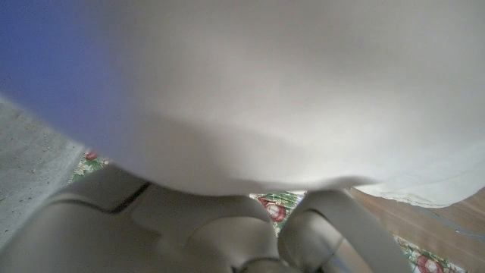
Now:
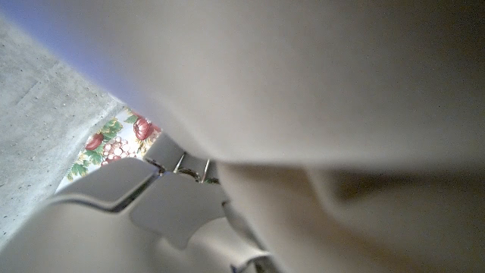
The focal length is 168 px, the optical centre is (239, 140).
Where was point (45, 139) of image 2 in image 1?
[46, 151]
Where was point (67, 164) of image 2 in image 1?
[67, 175]
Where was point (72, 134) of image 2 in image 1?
[72, 145]
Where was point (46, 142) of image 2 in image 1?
[46, 154]
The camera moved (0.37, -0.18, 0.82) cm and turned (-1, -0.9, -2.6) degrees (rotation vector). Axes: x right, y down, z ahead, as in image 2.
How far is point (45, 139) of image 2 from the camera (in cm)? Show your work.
Match in image 1: (46, 151)
Lens distortion: small
With the camera's turn undone = (46, 151) rotated by (1, 0.9, 2.6) degrees = (52, 139)
Disparity in x = 52 - 45 = 7 px, too small to triangulate
Depth ≈ 37.4 cm
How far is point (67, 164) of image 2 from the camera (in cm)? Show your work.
Match in image 1: (67, 175)
Lens distortion: small
With the camera's turn undone = (67, 175) rotated by (1, 0.9, 2.6) degrees = (72, 164)
Disparity in x = 72 - 67 = 5 px, too small to triangulate
Depth ≈ 43.3 cm
